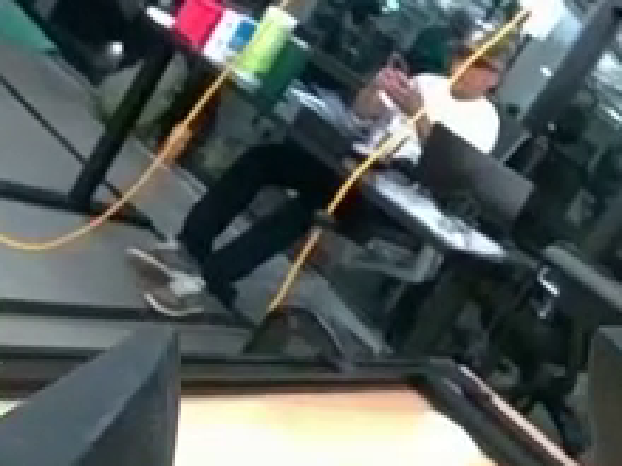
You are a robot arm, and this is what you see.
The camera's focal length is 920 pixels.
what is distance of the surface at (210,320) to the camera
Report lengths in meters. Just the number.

3.279

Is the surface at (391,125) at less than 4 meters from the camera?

Yes.

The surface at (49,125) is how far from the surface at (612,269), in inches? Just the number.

134.8

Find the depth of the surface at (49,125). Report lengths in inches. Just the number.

166.4

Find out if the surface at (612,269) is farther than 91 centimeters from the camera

Yes.

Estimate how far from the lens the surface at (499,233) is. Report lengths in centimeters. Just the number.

259.1

